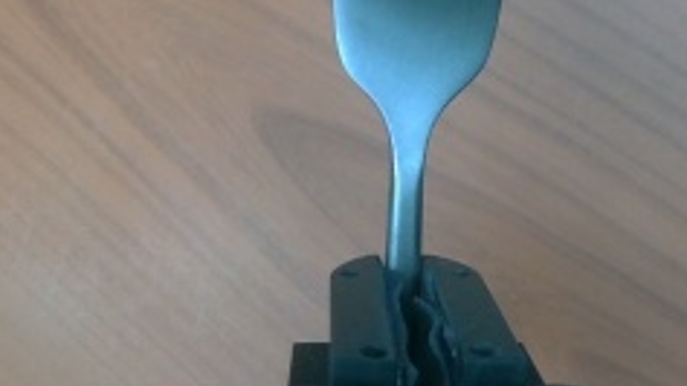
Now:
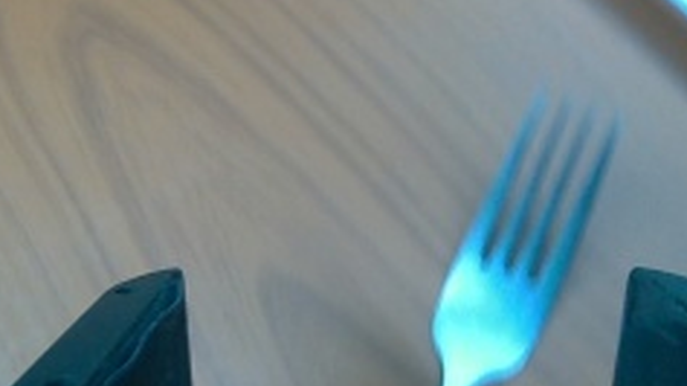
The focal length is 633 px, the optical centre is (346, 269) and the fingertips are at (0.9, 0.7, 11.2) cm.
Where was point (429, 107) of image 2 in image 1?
out of view
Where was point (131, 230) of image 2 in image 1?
[125, 113]
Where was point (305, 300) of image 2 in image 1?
[303, 127]
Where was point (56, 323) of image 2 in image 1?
[91, 216]
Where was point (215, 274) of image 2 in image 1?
[214, 129]
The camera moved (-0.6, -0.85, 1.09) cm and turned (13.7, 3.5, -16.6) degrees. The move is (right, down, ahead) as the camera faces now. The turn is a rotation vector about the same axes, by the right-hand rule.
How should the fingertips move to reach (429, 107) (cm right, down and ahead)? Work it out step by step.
Same point in image 1: out of view, so can't triangulate
Depth by eye ≈ 16.4 cm
Right of the camera = (x - centre x) × depth / focal length = (429 - 346) × 16.4 / 633 = 2.2 cm
Down from the camera = (y - centre y) × depth / focal length = (107 - 269) × 16.4 / 633 = -4.2 cm
From the fingertips = (right, down, depth) - fingertips = (2.2, -4.2, 16.4) - (0.9, 0.7, 11.2) = (1.3, -4.9, 5.2) cm
Is that point where the fingertips would close? no
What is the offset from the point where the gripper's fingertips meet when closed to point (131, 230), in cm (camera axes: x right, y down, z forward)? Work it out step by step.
Same point in image 1: (125, 113)
Lens distortion: small
With the camera's turn undone = (125, 113) rotated by (-13.7, -3.5, 16.6) degrees = (123, 203)
Parallax in y = 203 - 230 = -27 px
Pixels from centre = 203 - 269 = -66 px
Depth = (focal length × move down - pixels from centre × move ahead) / parallax = (633 × (-0.85) - (-66) × 1.09) / (-27) = (-538.05 - (-71.94)) / (-27) = -466.11 / (-27) = 17.3 cm
Right of the camera = (x - centre x) × depth / focal length = (131 - 346) × 17.3 / 633 = -5.9 cm
Down from the camera = (y - centre y) × depth / focal length = (230 - 269) × 17.3 / 633 = -1.1 cm
From the fingertips = (right, down, depth) - fingertips = (-5.9, -1.1, 17.3) - (0.9, 0.7, 11.2) = (-6.8, -1.8, 6.1) cm
Is that point where the fingertips would close? no
